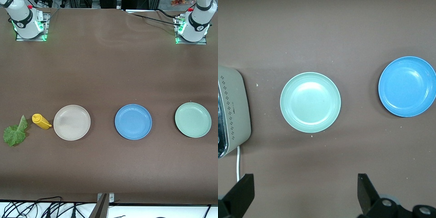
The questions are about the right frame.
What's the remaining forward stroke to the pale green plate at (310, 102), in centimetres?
43.0
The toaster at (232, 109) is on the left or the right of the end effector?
left
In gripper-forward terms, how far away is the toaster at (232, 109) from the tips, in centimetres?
30.8
